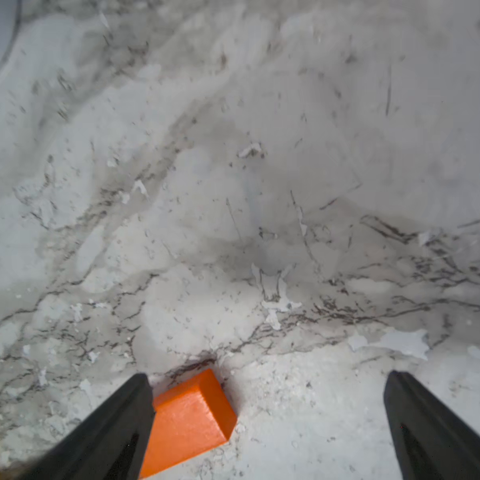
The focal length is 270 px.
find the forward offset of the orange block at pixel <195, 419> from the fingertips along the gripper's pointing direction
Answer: 0.015 meters.
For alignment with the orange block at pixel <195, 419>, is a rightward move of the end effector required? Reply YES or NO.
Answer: NO.
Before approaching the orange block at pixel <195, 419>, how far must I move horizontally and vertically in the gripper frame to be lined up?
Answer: Left: 0.033 meters; down: 0.041 meters.
